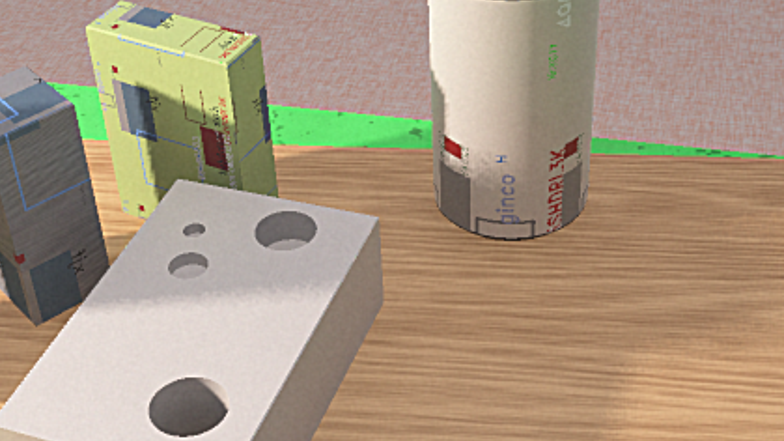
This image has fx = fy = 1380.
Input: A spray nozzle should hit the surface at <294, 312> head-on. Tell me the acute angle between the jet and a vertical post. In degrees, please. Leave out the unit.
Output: 0
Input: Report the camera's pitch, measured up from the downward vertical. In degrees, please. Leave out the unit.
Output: 51
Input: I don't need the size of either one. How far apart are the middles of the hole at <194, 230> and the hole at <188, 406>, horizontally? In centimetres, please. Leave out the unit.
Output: 9.3
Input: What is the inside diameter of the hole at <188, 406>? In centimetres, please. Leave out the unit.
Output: 2.7
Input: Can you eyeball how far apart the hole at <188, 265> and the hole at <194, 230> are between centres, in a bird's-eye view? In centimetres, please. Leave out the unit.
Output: 2.1
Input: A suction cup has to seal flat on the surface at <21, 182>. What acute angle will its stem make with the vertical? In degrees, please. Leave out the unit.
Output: 90
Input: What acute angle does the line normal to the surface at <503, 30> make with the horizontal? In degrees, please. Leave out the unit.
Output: 0
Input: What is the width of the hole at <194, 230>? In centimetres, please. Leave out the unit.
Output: 0.9
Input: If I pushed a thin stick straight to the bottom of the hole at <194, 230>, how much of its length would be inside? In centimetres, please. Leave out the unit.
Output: 0.5
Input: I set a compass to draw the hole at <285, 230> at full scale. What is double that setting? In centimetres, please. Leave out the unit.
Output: 2.4
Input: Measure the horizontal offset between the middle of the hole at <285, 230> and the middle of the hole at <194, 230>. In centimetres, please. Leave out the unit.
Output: 3.6
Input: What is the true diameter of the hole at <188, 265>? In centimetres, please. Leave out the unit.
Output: 1.5
